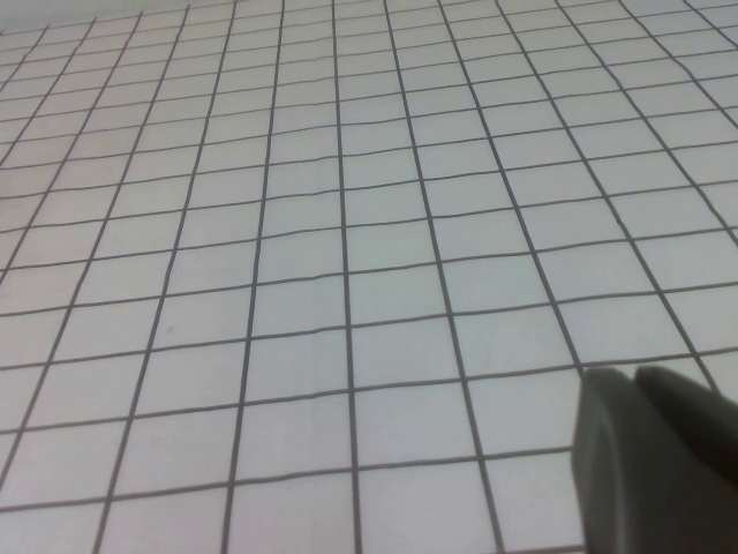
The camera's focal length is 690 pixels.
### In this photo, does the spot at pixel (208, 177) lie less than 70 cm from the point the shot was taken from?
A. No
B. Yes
B

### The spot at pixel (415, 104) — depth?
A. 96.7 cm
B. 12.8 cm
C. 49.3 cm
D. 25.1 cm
C

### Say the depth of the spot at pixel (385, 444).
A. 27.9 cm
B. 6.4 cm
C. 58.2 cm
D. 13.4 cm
A

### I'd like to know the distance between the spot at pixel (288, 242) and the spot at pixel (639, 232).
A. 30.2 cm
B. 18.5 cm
B

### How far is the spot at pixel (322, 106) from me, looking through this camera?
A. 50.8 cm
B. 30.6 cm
A

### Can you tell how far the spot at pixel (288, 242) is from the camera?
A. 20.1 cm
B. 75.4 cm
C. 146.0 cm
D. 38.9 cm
D

